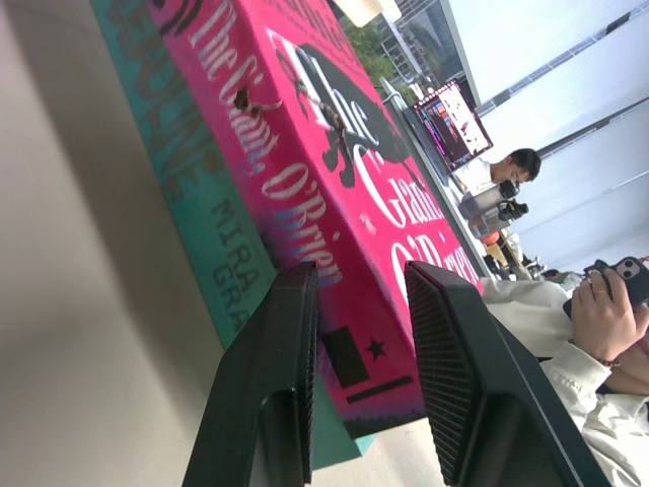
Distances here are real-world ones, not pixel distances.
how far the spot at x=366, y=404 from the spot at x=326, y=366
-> 15 mm
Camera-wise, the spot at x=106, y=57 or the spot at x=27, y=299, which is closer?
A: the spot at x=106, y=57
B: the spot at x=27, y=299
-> B
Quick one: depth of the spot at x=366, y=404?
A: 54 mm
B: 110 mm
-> B
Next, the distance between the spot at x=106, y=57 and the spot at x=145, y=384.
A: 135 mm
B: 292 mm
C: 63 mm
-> A
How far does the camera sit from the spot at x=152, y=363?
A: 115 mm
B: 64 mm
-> A
